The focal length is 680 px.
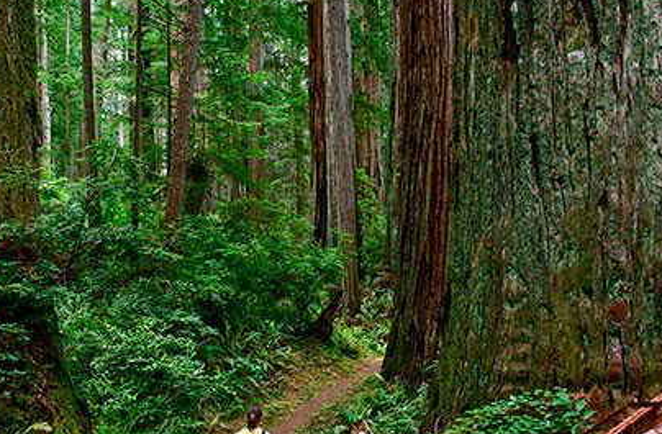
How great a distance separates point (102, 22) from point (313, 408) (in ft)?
88.8

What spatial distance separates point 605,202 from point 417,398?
4.10 metres

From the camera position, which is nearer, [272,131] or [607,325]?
[607,325]

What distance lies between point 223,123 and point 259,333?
5.48m

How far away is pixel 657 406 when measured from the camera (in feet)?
10.4

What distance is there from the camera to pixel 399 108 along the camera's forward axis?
31.1 feet

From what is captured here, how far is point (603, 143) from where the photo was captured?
3.77 m

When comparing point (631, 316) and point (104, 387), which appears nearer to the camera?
point (631, 316)

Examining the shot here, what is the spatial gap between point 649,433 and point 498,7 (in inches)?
97.7

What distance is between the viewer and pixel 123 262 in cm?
880

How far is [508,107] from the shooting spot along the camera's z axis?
4045 mm

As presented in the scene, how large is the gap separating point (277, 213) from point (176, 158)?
12.1ft

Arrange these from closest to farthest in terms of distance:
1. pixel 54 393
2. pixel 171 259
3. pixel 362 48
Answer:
1. pixel 54 393
2. pixel 171 259
3. pixel 362 48

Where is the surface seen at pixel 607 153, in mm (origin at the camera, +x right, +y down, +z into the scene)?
(1455, -331, 3755)

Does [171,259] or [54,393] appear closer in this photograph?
[54,393]

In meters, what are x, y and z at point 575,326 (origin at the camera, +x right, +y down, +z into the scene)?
(1.28, 0.58, 3.66)

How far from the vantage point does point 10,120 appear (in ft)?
19.0

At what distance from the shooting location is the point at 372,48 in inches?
862

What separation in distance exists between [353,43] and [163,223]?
486 inches

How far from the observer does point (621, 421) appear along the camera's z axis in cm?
323

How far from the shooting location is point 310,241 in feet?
47.7

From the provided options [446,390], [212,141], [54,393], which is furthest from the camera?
[212,141]

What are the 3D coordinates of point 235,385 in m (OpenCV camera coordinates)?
(-1.46, 2.57, 10.14)
